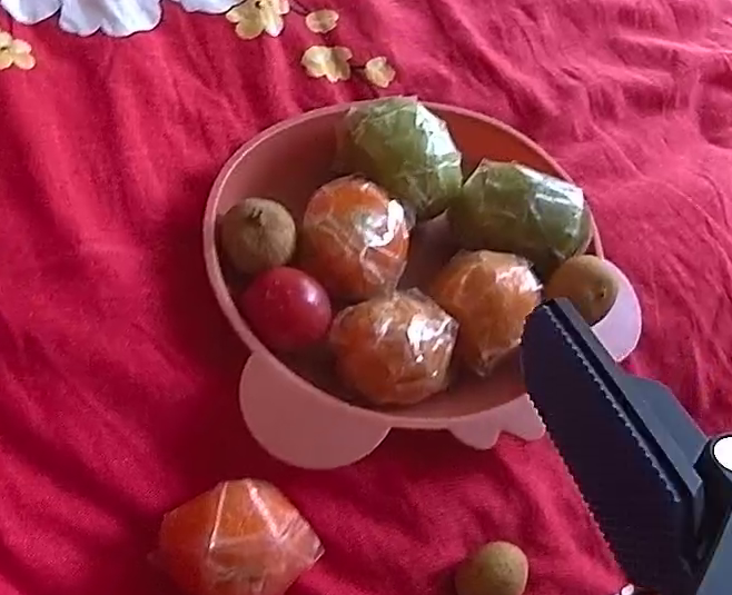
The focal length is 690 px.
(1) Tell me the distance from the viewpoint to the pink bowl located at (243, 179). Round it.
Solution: 10 in
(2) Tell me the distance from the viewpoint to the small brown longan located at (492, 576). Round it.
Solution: 8 in
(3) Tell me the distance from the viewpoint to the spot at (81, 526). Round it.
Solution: 7 in
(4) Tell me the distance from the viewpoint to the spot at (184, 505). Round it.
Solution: 7 in
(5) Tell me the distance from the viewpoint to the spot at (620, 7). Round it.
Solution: 15 in
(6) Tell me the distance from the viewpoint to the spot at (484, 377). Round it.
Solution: 9 in
